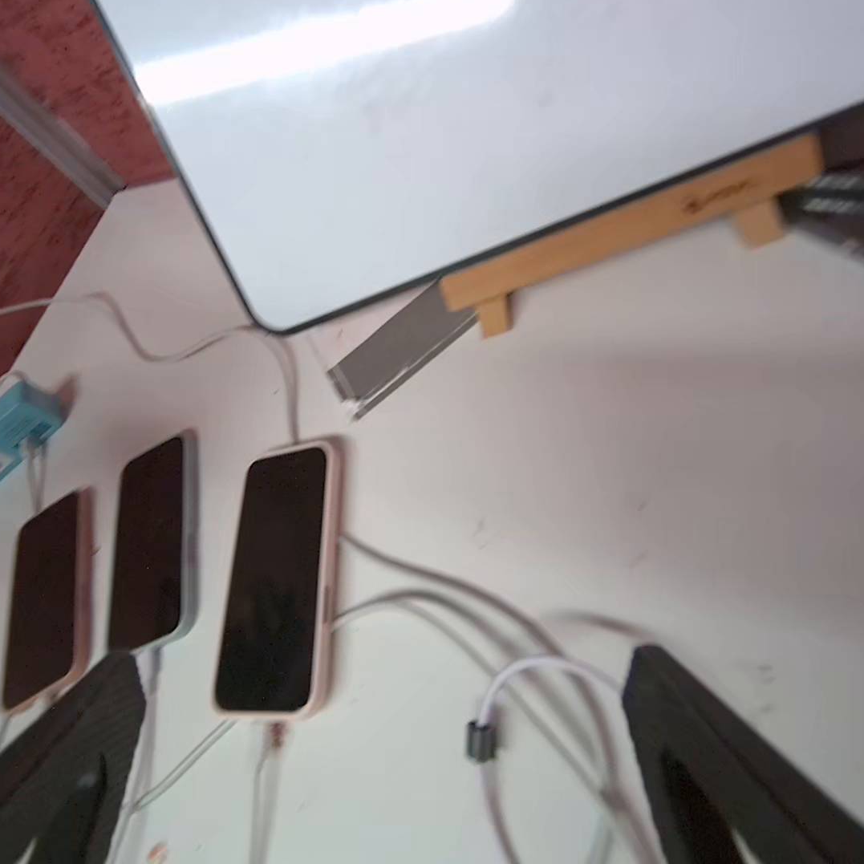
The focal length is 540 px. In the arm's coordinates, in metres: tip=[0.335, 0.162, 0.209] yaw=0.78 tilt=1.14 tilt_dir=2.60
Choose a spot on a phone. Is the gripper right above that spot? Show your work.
Phone: at (275, 645)
Going straight down, the gripper lands at: (583, 746)
Error right in the image: about -0.163 m
Error up in the image: about 0.047 m
Image right, in the arm's axes = (cos(yaw), sin(yaw)) = (cos(0.78), sin(0.78)) = (0.711, 0.703)
Image up, in the arm's axes = (-sin(yaw), cos(yaw)) = (-0.703, 0.711)
Move = error right * image right + error up * image up = -0.163 * (0.711, 0.703) + 0.047 * (-0.703, 0.711) = (-0.149, -0.081) m
Target = tip + move = (0.335, 0.162) + (-0.149, -0.081) = (0.186, 0.081) m
Length of the move = sqrt((-0.149)^2 + (-0.081)^2) = 0.170 m
Lined up (within 0.02 m)? 0.170 >= 0.02, so no
